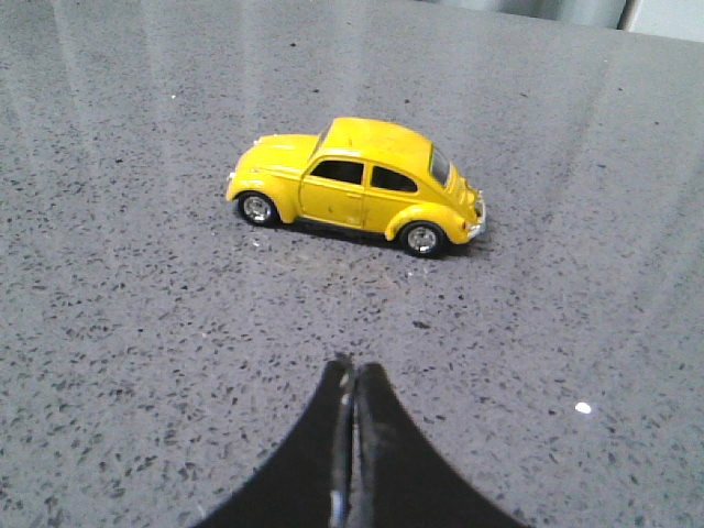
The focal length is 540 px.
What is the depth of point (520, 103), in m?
0.38
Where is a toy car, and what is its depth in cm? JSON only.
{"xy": [370, 175], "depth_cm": 21.1}
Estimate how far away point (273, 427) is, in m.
0.15
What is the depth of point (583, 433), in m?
0.17
